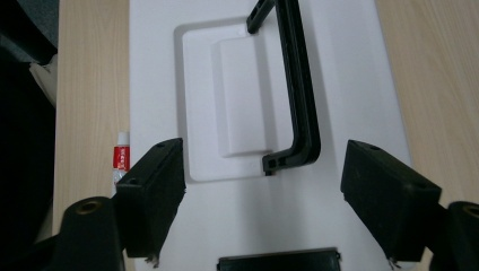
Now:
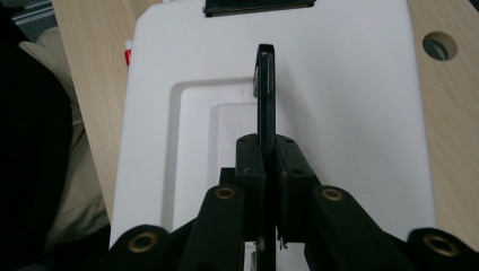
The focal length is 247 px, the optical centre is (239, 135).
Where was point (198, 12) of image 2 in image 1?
out of view
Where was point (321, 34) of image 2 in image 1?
out of view
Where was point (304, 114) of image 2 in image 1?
out of view
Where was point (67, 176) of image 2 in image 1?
[37, 236]
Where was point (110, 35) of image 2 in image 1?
[108, 111]
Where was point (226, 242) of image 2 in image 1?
on the gripper
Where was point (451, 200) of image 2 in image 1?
out of view
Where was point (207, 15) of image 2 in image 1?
out of view
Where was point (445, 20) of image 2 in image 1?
out of view
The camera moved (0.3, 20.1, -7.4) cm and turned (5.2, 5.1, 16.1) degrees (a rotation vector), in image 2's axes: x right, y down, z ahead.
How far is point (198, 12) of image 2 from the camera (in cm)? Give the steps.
Match in image 1: out of view, so can't triangulate
Depth by eye: about 16.1 cm
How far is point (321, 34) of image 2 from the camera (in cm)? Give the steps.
Match in image 1: out of view, so can't triangulate
Depth by eye: about 13.5 cm
